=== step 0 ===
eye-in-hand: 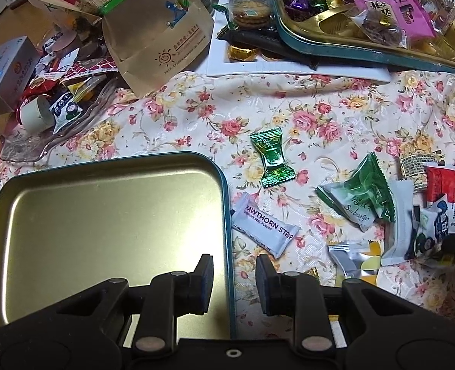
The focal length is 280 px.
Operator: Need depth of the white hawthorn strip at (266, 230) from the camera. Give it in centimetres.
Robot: 24.9 cm
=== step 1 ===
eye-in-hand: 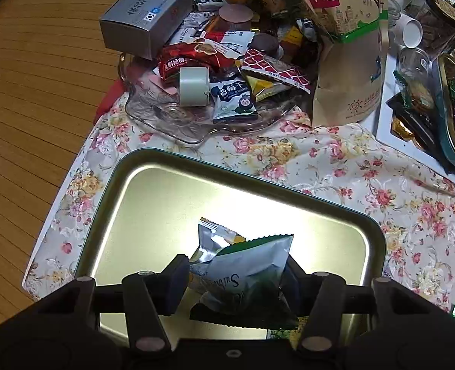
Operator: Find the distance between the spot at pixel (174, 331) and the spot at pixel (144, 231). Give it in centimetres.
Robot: 11.2 cm
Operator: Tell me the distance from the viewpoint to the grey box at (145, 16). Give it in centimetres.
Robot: 29.1 cm
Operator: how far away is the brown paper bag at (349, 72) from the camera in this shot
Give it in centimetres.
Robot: 28.8 cm
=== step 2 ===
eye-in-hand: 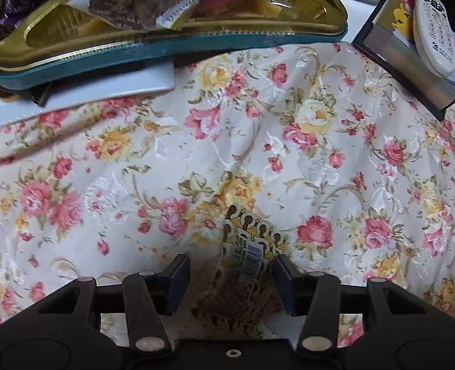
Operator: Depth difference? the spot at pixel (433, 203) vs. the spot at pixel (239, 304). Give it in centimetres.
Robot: 3.8 cm
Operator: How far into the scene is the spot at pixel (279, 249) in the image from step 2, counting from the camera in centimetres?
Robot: 17.8 cm
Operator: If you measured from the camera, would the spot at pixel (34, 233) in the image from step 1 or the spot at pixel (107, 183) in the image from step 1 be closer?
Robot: the spot at pixel (107, 183) in the image from step 1
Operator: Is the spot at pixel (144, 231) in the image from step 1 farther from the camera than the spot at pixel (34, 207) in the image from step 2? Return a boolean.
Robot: true
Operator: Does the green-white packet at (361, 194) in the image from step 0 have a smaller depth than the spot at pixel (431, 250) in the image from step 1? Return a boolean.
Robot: true
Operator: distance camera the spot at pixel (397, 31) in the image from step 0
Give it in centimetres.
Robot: 24.5 cm
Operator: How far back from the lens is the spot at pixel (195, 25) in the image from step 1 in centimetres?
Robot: 37.0 cm
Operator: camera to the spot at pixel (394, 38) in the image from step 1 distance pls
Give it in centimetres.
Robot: 33.3 cm
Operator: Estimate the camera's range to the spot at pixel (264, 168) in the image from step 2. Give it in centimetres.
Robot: 19.5 cm
